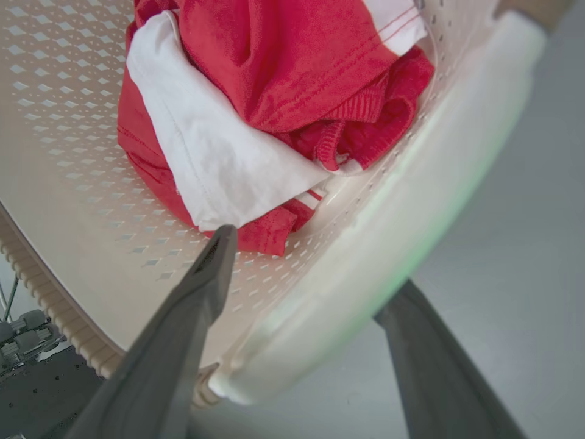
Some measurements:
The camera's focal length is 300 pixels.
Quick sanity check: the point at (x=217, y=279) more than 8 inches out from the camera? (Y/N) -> N
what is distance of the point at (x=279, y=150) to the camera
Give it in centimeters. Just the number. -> 19.6
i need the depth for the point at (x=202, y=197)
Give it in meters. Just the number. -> 0.198
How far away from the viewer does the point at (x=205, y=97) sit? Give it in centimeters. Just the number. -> 17.8
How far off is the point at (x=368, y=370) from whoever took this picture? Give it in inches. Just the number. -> 9.6
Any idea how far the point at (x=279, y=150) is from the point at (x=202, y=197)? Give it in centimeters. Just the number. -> 6.0
